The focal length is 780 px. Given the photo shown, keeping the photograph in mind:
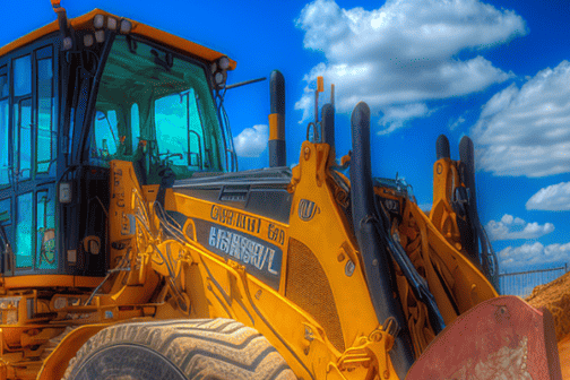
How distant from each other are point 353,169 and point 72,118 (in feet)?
9.17

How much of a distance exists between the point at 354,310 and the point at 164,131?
9.78 feet

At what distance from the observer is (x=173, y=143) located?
6.46 m

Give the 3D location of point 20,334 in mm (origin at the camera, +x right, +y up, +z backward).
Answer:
(-1996, -1094, -5823)

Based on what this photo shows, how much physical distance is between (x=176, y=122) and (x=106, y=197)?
94 centimetres

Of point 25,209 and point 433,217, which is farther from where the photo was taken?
point 25,209

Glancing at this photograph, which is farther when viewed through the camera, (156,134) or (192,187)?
(156,134)

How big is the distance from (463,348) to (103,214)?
11.8ft

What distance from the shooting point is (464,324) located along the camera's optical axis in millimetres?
3170

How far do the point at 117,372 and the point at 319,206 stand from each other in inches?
56.9

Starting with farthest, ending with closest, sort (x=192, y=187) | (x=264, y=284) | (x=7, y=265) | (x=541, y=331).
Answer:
(x=7, y=265) → (x=192, y=187) → (x=264, y=284) → (x=541, y=331)

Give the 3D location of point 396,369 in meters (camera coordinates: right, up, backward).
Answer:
(0.55, -0.89, -3.80)

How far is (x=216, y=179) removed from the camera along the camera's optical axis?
522 cm

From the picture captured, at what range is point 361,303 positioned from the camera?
158 inches

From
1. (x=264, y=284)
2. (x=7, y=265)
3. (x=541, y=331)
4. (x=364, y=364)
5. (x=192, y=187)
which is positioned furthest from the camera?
(x=7, y=265)

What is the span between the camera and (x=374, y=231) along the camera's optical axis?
4.03 meters

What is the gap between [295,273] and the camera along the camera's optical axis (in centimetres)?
442

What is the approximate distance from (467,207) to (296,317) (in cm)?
154

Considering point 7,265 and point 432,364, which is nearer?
point 432,364

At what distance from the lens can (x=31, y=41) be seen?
21.1 ft

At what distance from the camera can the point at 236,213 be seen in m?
4.90

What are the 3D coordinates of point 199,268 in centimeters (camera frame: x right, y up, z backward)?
(-56, -52, -504)

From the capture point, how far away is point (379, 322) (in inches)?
153
